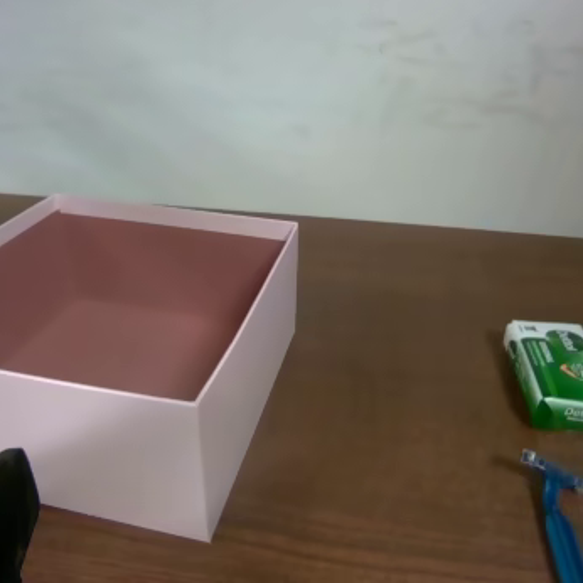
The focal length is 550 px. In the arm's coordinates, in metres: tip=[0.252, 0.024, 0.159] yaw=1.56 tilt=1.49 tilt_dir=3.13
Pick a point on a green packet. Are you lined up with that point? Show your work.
Green packet: at (570, 390)
Going straight down, the gripper lands: below the image
Gap right in the image ≈ 0.174 m
Gap up in the image ≈ 0.199 m
Image right, in the arm's axes = (cos(yaw), sin(yaw)) = (cos(1.56), sin(1.56)) = (0.011, 1.000)
Image up, in the arm's axes = (-sin(yaw), cos(yaw)) = (-1.000, 0.011)
Move = gap right · image right + gap up · image up = 0.174 · (0.011, 1.000) + 0.199 · (-1.000, 0.011) = (-0.197, 0.176) m
Target = tip + move = (0.252, 0.024) + (-0.197, 0.176) = (0.055, 0.200) m
Distance to move = √((-0.197)² + 0.176²) = 0.264 m
Lined up (within 0.02 m)? 0.264 ≥ 0.02, so no
